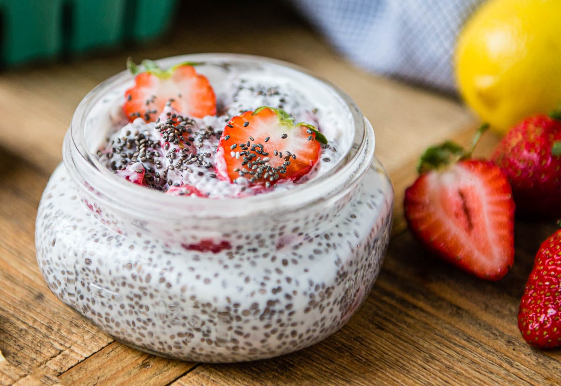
Query: What distance is the strawberry flesh cross-section at (267, 148) from the camera at?
Result: roughly 24.9 cm
Query: What distance is the spot at pixel (503, 92) from the camera at?
Result: roughly 34.5 cm
Query: What distance is the glass jar from the camera at?
Result: roughly 23.1 cm
Query: What distance is the green strawberry calyx at (155, 67) from the camera at?
Result: roughly 27.9 cm
Query: What distance is the jar rim from the camera at?
Result: roughly 22.5 cm
Query: What distance is the spot at pixel (15, 277) from the camera at?
Result: roughly 27.4 cm
Query: depth of the spot at pixel (364, 206)
Result: roughly 25.4 cm
